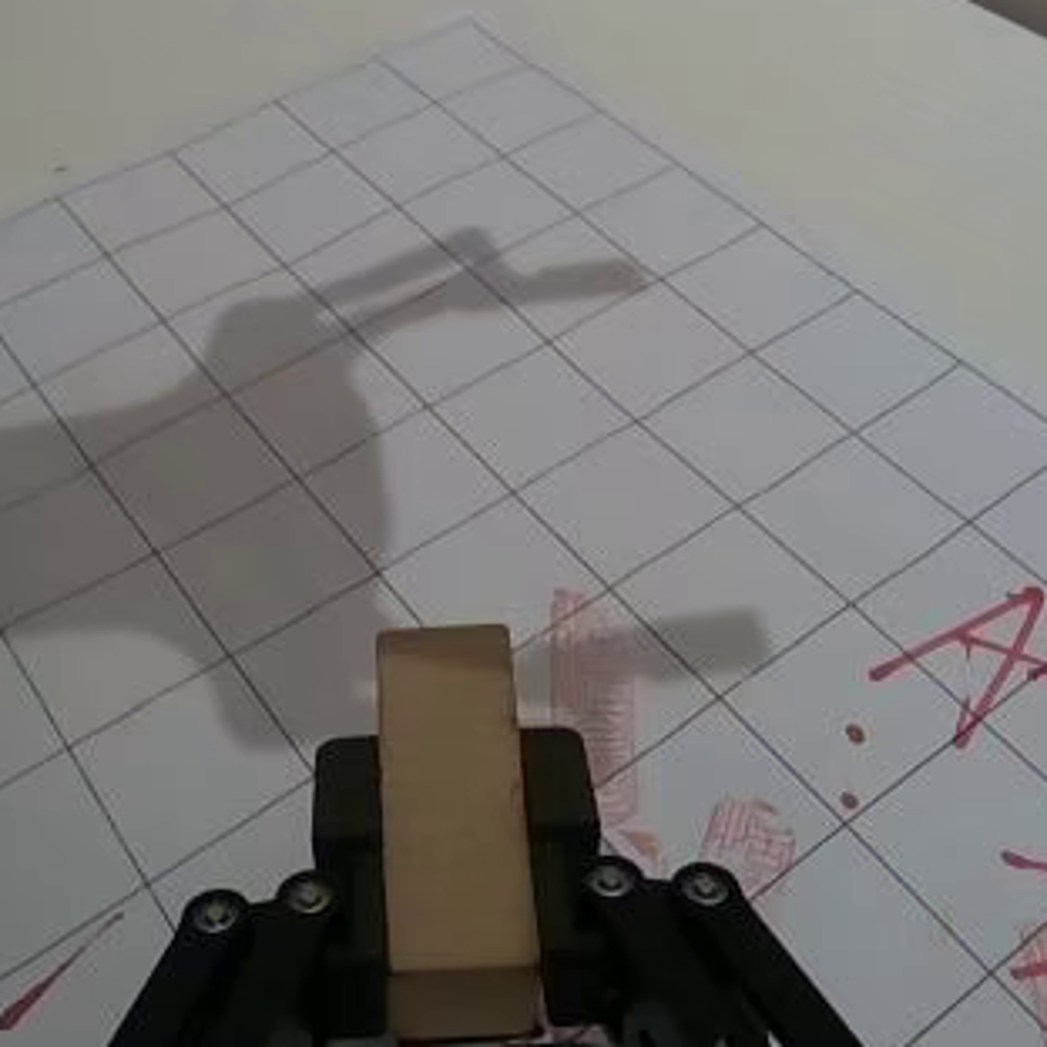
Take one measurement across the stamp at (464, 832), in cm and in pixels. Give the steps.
Actual size: about 1.7 cm
Opposite edges: (379, 836), (527, 830)
Size in pixels = sqrt((527 - 379)^2 + (836 - 830)^2) = 148 px
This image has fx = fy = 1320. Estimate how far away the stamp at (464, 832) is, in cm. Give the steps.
Distance = focal length * actual size / size in pixels = 1320 * 1.7 / 148 = 15.2 cm
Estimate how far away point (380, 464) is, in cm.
23.7
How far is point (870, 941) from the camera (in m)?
0.18
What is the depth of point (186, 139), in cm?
29.8
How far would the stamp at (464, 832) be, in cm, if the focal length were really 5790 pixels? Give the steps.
Distance = focal length * actual size / size in pixels = 5790 * 1.7 / 148 = 66.5 cm
